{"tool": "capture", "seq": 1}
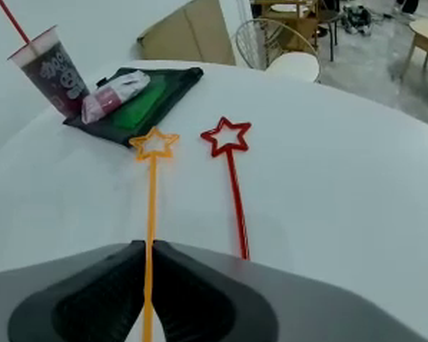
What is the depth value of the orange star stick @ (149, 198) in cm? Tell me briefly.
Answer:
About 17.3 cm.
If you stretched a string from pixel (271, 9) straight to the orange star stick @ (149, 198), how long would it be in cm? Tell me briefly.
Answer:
Approximately 176.3 cm.
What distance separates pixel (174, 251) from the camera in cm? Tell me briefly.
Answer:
Estimated at 10.1 cm.
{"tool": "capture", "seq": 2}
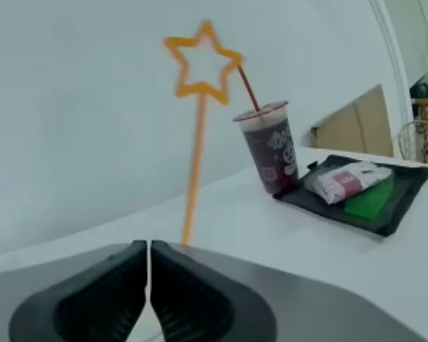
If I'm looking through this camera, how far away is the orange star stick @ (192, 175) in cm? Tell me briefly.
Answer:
63.1 cm.
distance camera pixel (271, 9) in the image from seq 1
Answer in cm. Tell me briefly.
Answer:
Estimated at 137.2 cm.
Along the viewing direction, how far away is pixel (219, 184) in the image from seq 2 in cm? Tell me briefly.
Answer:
Estimated at 50.2 cm.
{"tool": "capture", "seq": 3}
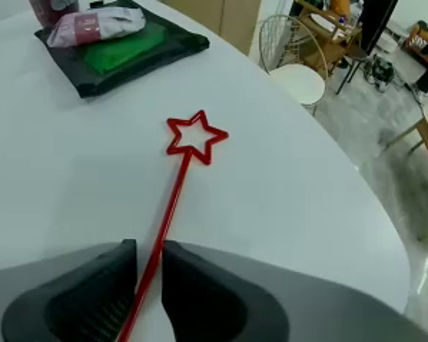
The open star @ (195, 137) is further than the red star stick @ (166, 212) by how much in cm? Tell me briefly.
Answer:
About 2.9 cm.
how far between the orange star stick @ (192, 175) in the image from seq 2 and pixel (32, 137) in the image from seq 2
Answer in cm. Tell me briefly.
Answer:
About 46.0 cm apart.
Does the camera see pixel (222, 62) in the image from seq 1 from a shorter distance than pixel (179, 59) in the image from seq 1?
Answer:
no
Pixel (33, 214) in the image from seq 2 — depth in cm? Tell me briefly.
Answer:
Depth: 45.8 cm.
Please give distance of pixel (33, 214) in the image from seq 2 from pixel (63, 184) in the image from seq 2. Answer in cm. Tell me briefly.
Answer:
Looks like 12.9 cm.
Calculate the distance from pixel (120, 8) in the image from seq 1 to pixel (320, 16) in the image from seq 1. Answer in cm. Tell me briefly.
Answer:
~196.8 cm
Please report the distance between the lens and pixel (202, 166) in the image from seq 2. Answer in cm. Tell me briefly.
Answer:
About 64.2 cm.
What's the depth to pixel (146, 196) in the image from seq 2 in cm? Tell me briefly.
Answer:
Its depth is about 58.7 cm.
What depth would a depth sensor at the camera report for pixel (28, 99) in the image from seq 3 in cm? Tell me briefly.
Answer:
Roughly 14.0 cm from the viewpoint.
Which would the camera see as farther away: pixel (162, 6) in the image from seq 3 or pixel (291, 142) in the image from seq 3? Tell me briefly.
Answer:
Pixel (162, 6) in the image from seq 3 is more distant.
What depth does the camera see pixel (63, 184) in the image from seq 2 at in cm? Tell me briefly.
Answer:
Roughly 48.2 cm from the viewpoint.
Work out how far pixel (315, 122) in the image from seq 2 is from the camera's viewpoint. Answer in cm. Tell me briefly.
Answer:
Its depth is about 81.0 cm.
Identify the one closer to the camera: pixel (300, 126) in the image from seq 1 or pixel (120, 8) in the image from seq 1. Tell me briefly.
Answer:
Pixel (300, 126) in the image from seq 1.
